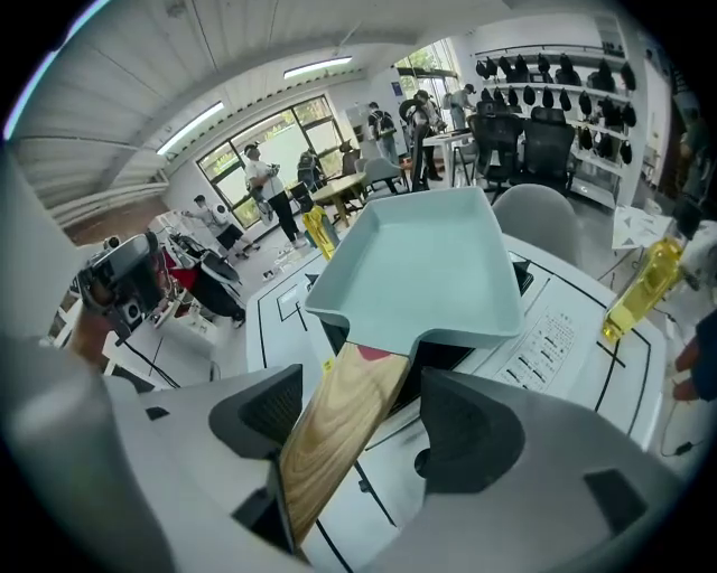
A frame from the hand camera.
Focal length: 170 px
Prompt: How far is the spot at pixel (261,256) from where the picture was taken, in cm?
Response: 306.3

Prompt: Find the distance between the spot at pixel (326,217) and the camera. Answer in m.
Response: 0.363

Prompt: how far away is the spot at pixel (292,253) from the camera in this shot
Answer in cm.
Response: 254.0

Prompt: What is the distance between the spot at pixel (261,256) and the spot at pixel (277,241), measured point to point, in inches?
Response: 18.8

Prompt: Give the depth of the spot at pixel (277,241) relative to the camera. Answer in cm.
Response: 328.9

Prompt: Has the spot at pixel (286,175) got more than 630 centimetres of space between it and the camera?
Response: no

